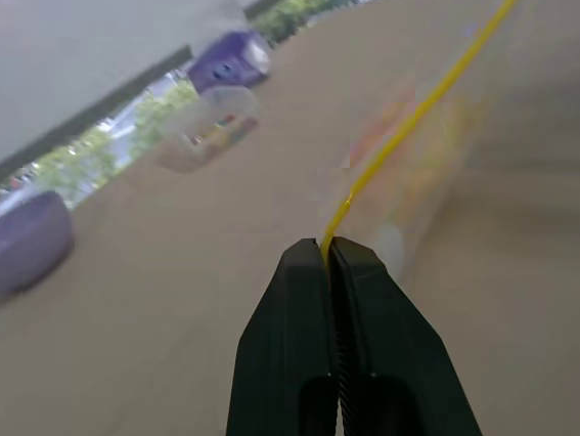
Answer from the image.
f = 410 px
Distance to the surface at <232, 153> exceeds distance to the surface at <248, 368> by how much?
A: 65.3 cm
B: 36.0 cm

B

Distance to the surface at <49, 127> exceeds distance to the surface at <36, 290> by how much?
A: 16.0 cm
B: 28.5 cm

B

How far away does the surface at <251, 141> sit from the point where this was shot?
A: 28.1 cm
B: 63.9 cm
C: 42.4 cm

C

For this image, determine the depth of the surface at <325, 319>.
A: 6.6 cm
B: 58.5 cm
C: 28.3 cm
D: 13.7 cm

A

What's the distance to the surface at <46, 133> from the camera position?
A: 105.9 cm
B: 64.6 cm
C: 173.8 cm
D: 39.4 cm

B

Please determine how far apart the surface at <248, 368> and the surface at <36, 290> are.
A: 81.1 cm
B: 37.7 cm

B

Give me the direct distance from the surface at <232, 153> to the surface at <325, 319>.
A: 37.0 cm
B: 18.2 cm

A

